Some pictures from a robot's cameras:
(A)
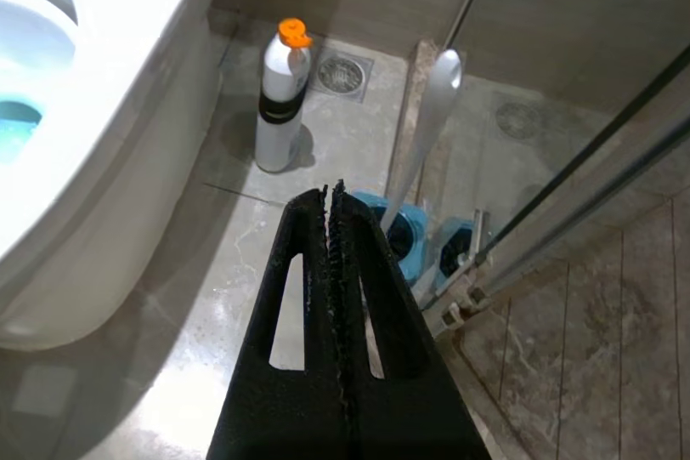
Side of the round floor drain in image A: right.
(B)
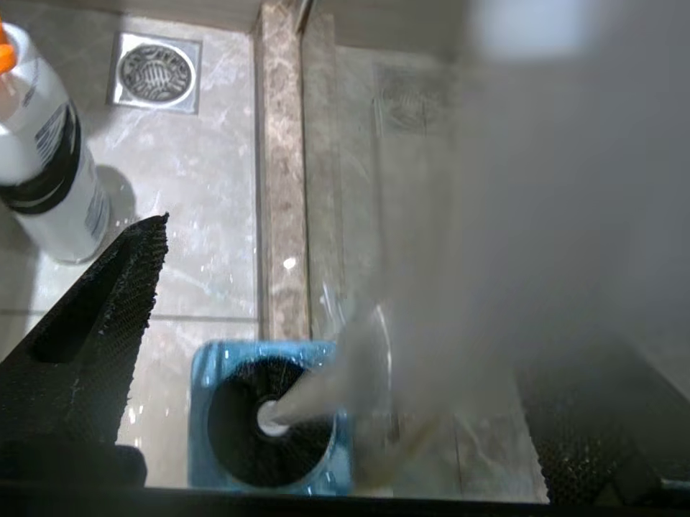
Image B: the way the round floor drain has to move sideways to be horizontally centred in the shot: right.
